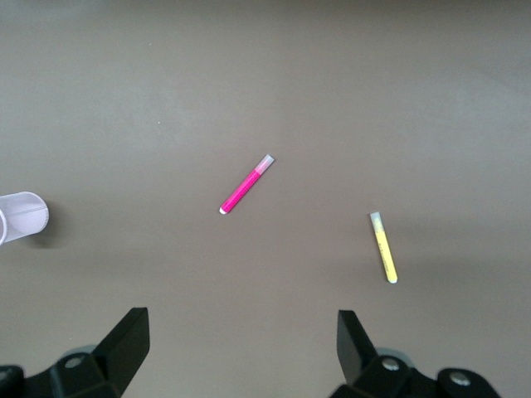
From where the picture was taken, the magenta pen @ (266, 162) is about 0.56 m away.
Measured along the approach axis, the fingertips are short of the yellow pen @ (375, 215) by 0.40 m.
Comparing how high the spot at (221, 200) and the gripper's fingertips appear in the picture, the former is higher.
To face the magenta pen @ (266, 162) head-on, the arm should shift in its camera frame up.
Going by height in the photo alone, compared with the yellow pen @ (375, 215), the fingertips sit lower.
